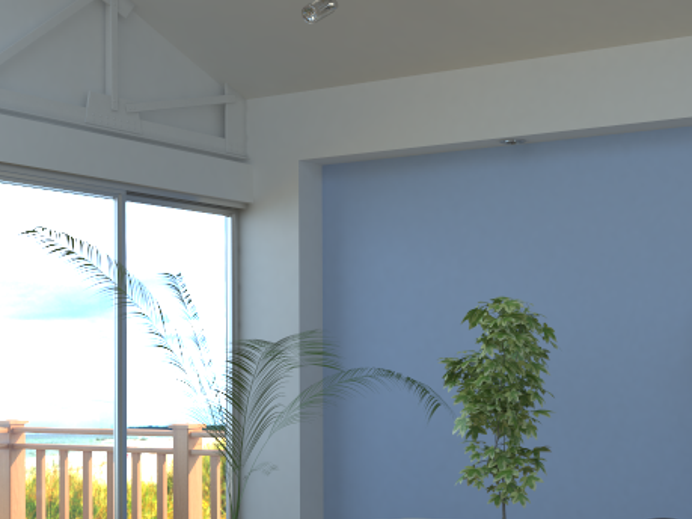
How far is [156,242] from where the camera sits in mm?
6716

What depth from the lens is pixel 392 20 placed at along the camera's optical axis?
20.4 ft

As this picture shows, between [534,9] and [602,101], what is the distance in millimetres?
515

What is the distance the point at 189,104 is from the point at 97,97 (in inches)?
24.2

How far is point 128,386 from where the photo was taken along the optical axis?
6506 millimetres

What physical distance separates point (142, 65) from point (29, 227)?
1115mm

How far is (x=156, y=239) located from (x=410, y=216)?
1269 millimetres

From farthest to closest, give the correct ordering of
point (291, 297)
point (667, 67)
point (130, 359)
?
point (291, 297)
point (130, 359)
point (667, 67)

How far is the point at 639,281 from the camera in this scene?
6036 mm

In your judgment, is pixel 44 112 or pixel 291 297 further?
pixel 291 297

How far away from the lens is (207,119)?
7042 millimetres

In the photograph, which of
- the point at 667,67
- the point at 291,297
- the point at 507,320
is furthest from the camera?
the point at 291,297

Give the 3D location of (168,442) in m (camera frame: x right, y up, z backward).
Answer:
(-0.88, -0.91, -6.70)

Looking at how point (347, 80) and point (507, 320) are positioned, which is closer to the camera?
point (507, 320)

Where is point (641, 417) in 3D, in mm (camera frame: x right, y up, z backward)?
(1346, -715, -5981)

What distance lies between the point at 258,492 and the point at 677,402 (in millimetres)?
2319

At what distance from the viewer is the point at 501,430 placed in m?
5.19

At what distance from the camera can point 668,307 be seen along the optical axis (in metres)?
5.95

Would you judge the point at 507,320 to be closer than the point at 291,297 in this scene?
Yes

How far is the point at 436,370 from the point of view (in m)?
6.65

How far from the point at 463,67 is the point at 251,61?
1.11 metres

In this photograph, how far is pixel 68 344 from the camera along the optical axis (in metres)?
6.15

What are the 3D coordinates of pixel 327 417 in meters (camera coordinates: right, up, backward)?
(-0.09, -0.83, -7.02)
